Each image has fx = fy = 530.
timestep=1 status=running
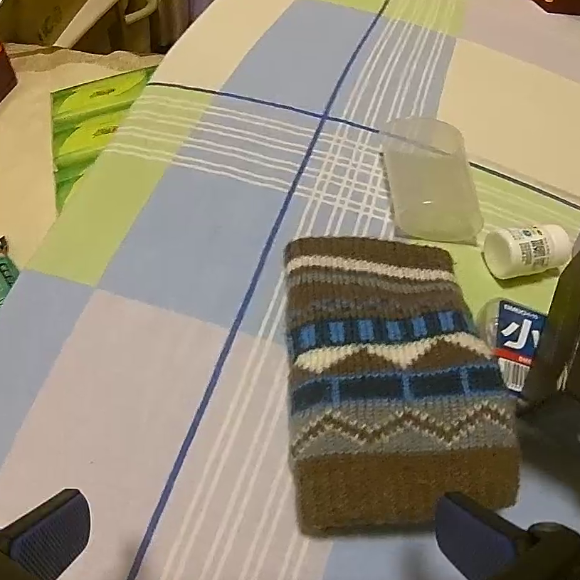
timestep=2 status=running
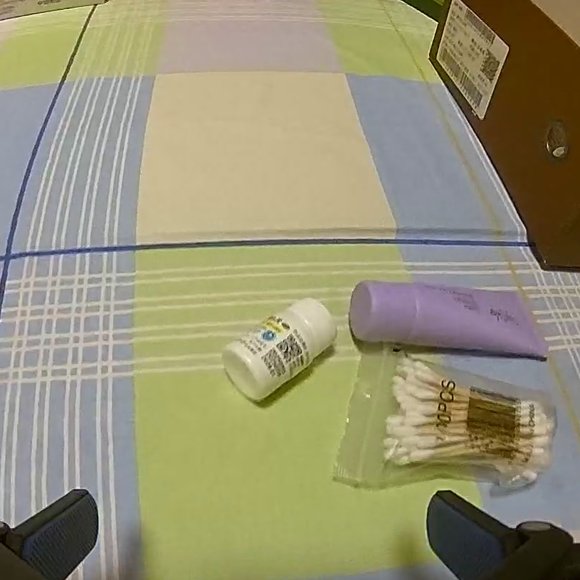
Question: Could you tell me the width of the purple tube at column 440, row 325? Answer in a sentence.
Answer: Side to side, the width of the purple tube at column 440, row 325 is about 3.2 cm.

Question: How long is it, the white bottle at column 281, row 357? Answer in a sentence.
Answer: Judging from the image, the white bottle at column 281, row 357 is about 5.3 cm long.

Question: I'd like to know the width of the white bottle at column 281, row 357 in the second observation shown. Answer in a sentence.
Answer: Side to side, the width of the white bottle at column 281, row 357 in the second observation shown is about 2.7 cm.

